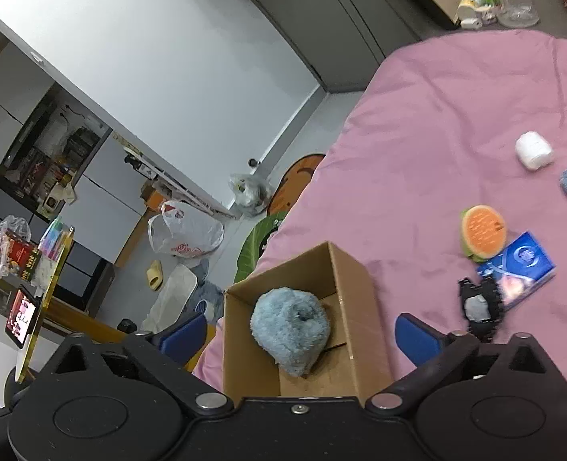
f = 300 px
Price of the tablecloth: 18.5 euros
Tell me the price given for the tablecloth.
18.5 euros
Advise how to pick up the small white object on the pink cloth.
Grip it gently from both sides and lift straight up so the cloth isn't dragged along.
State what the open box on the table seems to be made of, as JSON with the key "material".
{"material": "cardboard"}
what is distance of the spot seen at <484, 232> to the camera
Depth: 24.6 centimeters.
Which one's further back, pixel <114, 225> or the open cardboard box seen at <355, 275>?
Farther: pixel <114, 225>
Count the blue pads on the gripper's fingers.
Two pads
